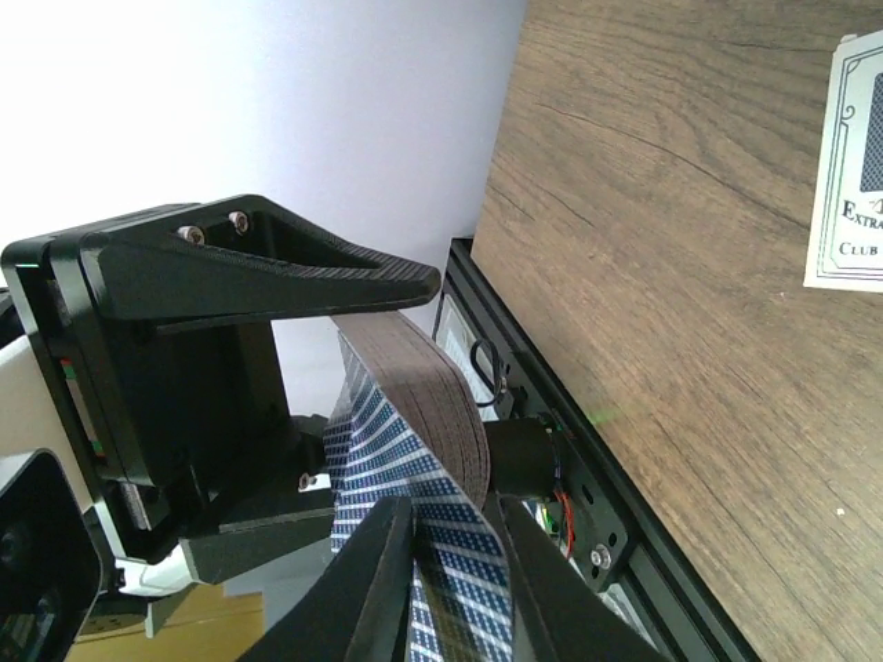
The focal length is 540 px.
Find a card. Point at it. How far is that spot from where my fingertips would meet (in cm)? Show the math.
Where the fingertips would meet: pixel (447, 525), depth: about 9.5 cm
Card: pixel (845, 258), depth: about 19.6 cm
Forward = object depth - fingertip depth = 19.6 - 9.5 = 10.1 cm
Right of the fingertips: about 14.8 cm
Down from the fingertips: about -6.1 cm
Distance = sqrt(forward^2 + right^2 + down^2) = sqrt(10.1^2 + 14.8^2 + (-6.1)^2) = 18.9 cm
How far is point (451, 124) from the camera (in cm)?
56.4
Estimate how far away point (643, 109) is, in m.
0.33
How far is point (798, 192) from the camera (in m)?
0.23
